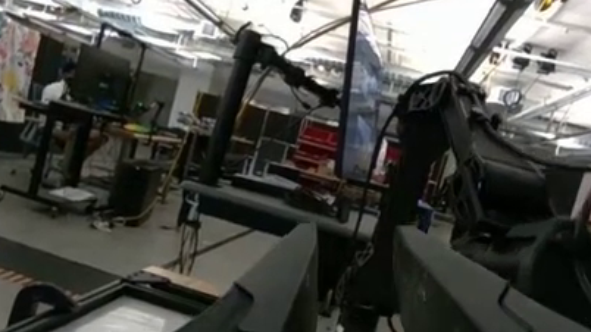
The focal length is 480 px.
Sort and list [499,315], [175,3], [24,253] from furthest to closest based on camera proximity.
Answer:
[175,3] → [24,253] → [499,315]

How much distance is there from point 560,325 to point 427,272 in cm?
2.4

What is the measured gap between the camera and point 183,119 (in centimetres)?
531.7

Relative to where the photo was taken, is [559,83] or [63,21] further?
[63,21]

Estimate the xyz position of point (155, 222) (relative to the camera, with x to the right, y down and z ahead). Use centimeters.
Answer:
(-137.5, 55.6, 473.9)

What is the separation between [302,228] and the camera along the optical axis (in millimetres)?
105

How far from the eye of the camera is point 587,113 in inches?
190.94

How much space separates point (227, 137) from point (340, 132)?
30.5cm

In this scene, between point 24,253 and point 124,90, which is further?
point 124,90

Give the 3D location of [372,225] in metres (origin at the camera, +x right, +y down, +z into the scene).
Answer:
(0.179, 0.137, 1.095)

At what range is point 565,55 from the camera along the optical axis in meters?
4.664

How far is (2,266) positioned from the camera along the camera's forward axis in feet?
9.319

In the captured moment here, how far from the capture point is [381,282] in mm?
678

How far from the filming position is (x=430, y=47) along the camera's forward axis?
4.657 m

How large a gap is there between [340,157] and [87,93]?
3910mm

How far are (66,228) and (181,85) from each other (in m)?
2.264

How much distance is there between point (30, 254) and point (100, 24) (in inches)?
130.69

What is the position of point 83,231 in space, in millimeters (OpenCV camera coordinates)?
(-1698, 524, 3872)

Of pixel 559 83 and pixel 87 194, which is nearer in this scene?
pixel 87 194

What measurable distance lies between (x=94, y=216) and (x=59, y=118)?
91.4 centimetres

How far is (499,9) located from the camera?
362.8 cm

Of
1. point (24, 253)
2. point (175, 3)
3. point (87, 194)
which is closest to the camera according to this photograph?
point (24, 253)

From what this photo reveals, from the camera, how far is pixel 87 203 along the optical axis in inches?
168.30
